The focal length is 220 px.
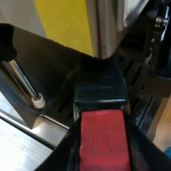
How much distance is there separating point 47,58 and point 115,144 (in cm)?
17.3

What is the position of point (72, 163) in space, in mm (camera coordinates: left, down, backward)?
(5, 30, -83)

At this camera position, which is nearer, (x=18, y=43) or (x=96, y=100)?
(x=96, y=100)

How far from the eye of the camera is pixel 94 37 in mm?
84

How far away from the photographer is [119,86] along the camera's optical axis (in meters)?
0.10

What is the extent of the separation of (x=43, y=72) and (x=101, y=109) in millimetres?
160

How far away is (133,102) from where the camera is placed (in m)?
0.27

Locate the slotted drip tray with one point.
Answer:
(134, 71)

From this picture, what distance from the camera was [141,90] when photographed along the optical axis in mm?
279

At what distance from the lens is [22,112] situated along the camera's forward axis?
24.3cm

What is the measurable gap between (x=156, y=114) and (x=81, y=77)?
0.19 metres

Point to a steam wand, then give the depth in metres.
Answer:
(24, 80), 0.210 metres

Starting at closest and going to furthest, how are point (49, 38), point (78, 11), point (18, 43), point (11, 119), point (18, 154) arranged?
point (78, 11) < point (49, 38) < point (18, 43) < point (18, 154) < point (11, 119)

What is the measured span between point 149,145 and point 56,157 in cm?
3.8

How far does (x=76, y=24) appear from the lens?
84 mm

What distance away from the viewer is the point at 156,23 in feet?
0.54

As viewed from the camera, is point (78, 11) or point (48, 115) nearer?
point (78, 11)

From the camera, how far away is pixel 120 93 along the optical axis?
99 mm

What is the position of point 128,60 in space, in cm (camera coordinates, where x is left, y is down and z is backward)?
(-6.1, -3.6, -30.9)
